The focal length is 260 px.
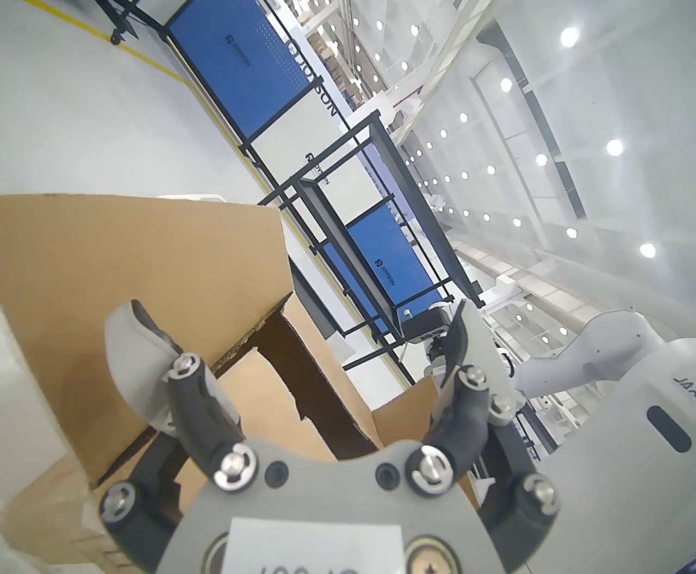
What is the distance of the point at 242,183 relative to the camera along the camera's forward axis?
251.3 cm

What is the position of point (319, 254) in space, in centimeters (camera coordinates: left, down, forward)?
(16.2, -46.8, 325.4)

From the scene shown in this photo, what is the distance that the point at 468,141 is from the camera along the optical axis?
19.383ft

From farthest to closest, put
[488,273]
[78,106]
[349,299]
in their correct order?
[488,273]
[349,299]
[78,106]

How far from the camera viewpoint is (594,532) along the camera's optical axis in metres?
0.28

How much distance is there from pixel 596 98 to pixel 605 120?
366mm

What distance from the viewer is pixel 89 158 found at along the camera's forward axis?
1.14 metres

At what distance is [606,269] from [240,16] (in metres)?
7.57

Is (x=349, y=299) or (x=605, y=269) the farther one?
(x=605, y=269)

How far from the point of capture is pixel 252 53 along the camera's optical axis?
2580 millimetres

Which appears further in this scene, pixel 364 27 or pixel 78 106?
pixel 364 27

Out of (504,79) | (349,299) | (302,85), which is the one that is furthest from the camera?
(504,79)

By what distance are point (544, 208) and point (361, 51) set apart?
209.40 inches

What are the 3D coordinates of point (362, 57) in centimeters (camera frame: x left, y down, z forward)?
(-67.1, -515.2, 547.8)

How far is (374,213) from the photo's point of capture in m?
2.95

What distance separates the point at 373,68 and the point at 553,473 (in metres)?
7.36

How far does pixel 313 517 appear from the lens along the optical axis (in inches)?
1.94

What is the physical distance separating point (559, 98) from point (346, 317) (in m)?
5.22

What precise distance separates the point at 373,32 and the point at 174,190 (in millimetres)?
6398

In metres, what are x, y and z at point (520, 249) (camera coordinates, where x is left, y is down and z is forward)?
(-4.676, -1.059, 6.313)

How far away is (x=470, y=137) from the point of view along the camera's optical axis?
19.214 ft

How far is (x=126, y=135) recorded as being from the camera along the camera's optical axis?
1.44m

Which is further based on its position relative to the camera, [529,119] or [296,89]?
[529,119]
